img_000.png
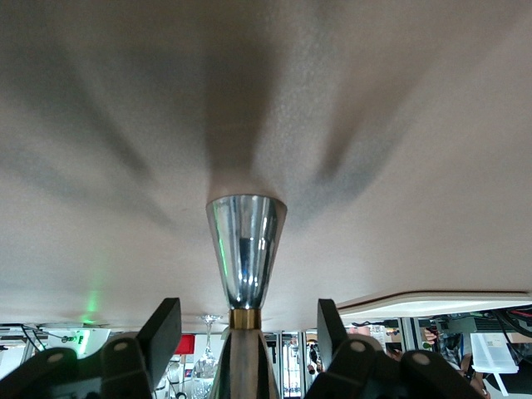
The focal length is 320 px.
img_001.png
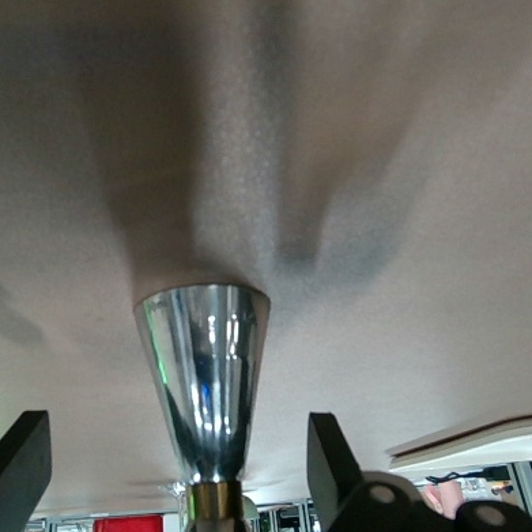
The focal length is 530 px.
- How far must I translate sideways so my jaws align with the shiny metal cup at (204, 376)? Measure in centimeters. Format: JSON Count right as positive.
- {"right_cm": 0.9}
